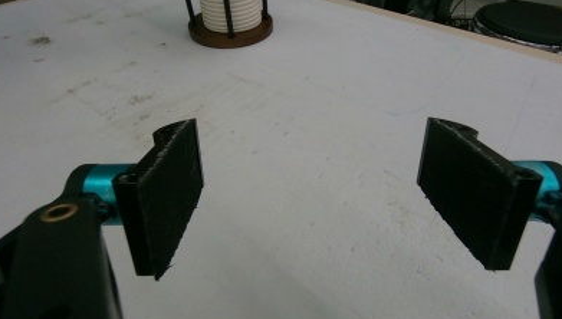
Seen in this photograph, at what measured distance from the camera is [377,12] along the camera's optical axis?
433 millimetres

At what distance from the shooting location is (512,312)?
0.516 feet

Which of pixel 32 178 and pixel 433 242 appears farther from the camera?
pixel 32 178

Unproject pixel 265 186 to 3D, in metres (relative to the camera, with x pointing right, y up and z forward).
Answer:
(-0.011, -0.019, 0.219)

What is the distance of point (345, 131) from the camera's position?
10.15 inches

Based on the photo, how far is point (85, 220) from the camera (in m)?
0.066

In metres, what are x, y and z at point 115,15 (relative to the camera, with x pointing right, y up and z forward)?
(-0.236, 0.206, 0.443)

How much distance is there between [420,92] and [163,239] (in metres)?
0.281

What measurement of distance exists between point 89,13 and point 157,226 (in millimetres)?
496

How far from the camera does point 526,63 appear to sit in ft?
1.076

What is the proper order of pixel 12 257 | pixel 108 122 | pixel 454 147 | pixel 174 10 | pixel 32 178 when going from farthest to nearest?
pixel 174 10 → pixel 108 122 → pixel 32 178 → pixel 454 147 → pixel 12 257

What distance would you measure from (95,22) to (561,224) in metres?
0.518

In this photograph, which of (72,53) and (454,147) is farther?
(72,53)

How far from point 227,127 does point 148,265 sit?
0.196m

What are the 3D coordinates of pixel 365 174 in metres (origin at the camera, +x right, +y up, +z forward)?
(0.061, -0.011, 0.224)

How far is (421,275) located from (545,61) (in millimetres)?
315

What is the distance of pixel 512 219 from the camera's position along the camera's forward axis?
0.074 metres

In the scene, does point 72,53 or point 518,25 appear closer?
point 72,53

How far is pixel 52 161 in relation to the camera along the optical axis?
0.240 m

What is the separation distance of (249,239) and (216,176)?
0.191ft

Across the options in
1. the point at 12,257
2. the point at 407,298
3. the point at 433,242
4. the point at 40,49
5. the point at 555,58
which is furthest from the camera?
the point at 40,49

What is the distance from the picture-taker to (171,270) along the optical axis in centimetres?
17.7

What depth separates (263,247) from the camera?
0.186 meters
